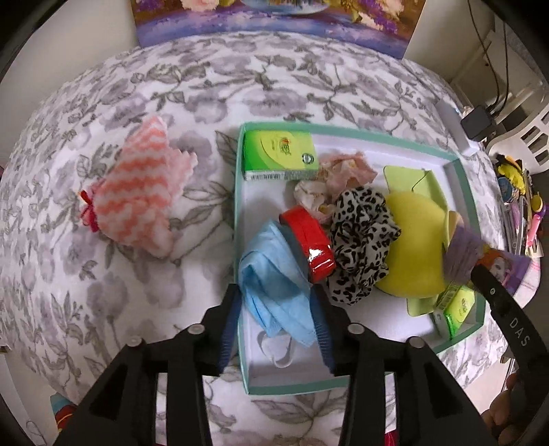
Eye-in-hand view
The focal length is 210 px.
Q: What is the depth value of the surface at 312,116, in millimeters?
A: Approximately 218 mm
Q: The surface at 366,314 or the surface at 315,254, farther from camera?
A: The surface at 366,314
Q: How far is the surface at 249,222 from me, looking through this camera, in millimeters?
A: Approximately 183 mm
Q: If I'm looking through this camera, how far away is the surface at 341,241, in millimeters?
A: Approximately 150 mm
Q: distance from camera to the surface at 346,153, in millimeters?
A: Approximately 207 mm
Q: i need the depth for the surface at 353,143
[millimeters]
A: Approximately 202 mm
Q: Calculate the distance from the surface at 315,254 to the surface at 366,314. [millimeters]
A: Approximately 97 mm
